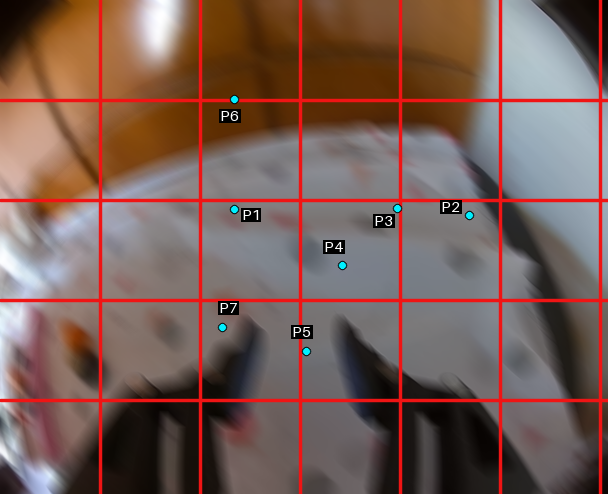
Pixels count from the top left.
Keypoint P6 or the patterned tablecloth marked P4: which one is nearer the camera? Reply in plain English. Of keypoint P6 and the patterned tablecloth marked P4, the lower depth value goes to the patterned tablecloth marked P4.
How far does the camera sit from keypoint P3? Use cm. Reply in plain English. From where the picture was taken, keypoint P3 is about 25.3 centimeters away.
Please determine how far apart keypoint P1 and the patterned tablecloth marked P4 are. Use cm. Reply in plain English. Keypoint P1 and the patterned tablecloth marked P4 sit about 15.4 centimeters from each other.
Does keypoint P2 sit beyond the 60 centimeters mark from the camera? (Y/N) N
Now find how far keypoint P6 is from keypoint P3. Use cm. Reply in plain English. The estimated distance from keypoint P6 to keypoint P3 is 28.4 centimeters.
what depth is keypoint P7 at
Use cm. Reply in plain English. The depth at keypoint P7 is 20.7 centimeters.
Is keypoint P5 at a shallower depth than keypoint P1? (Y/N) Y
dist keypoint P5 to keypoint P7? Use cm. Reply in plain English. Straight-line distance, keypoint P5 to keypoint P7: 8.2 centimeters.
